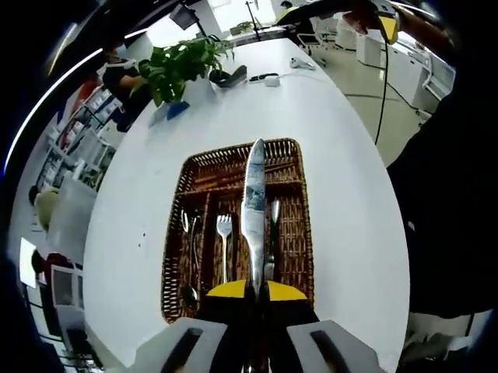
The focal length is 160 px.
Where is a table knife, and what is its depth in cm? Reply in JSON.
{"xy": [253, 201], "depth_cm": 14.0}
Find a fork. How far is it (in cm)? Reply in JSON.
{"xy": [223, 221], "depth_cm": 28.8}
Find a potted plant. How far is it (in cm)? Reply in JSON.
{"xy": [166, 81], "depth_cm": 39.5}
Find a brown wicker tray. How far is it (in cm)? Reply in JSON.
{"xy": [213, 197], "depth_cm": 30.0}
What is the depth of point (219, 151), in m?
0.329
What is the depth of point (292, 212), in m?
0.281
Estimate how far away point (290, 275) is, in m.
0.240
